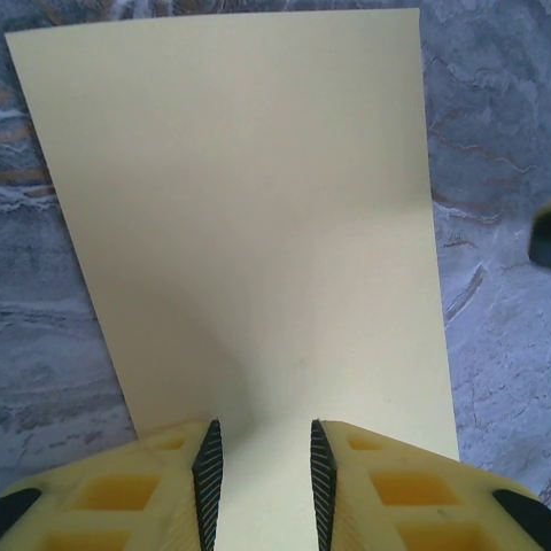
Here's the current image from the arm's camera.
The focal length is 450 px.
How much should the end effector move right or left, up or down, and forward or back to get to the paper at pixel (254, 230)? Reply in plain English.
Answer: 0.1 in to the left, 1.5 in up and 0.9 in forward to reach the paper at pixel (254, 230).
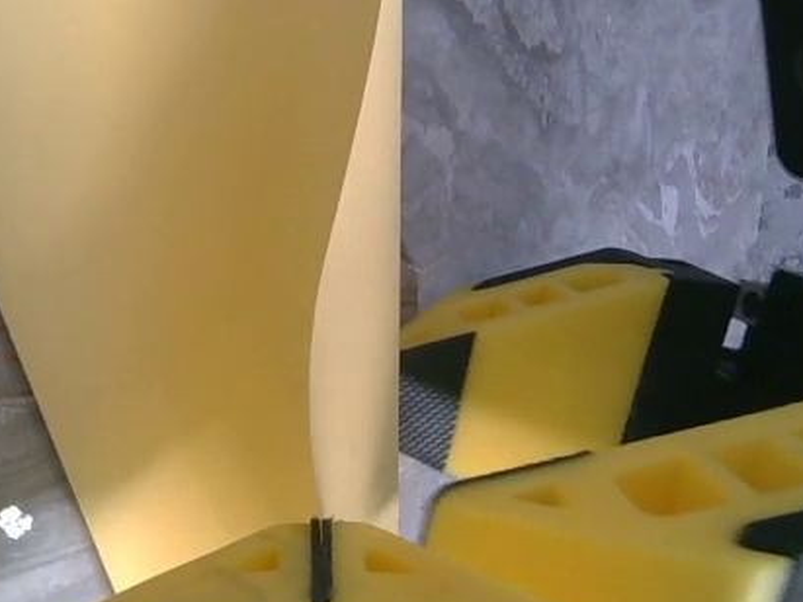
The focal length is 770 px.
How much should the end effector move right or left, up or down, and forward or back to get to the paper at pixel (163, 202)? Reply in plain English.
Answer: 0.9 in to the left, 1.4 in up and 1.2 in forward to reach the paper at pixel (163, 202).
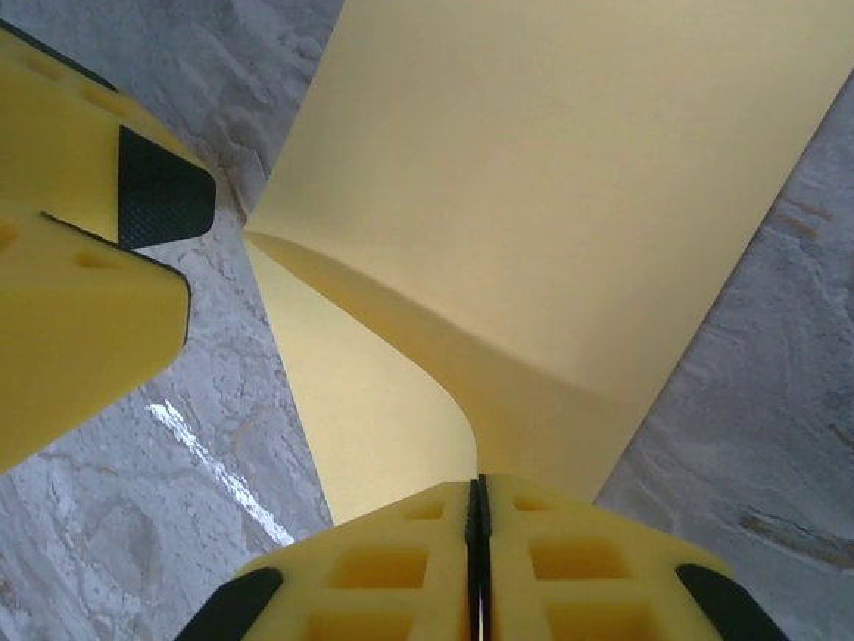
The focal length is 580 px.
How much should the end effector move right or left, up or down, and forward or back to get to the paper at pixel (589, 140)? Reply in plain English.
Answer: 0.8 in to the right, 2.0 in up and 1.6 in forward to reach the paper.
